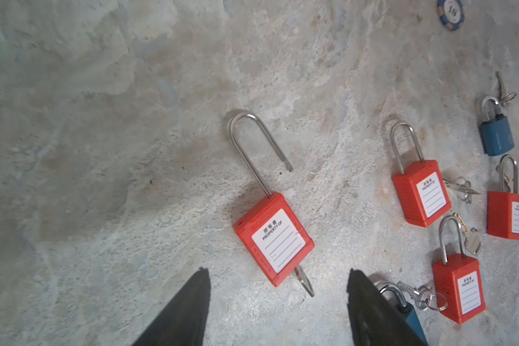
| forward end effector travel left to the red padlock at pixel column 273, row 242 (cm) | 5.7 |
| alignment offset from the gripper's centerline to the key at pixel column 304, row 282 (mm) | right by 20; down by 71 |
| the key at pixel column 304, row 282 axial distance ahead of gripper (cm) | 5.0 |
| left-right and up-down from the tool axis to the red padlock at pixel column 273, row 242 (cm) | left by 0.2; down by 4.2 |
